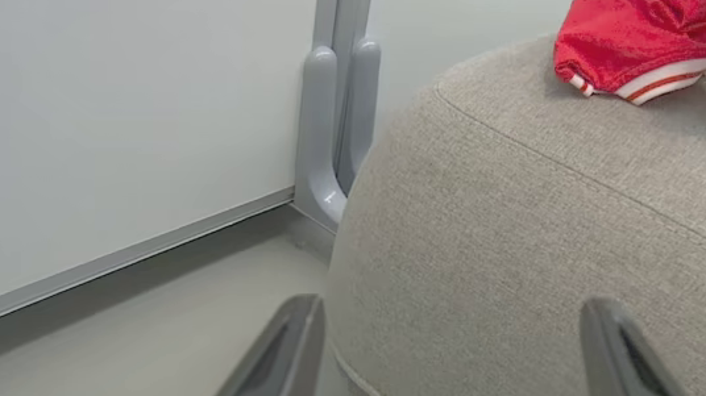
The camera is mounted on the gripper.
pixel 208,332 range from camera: 25 inches
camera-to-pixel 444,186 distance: 15 inches
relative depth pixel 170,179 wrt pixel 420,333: 9 inches
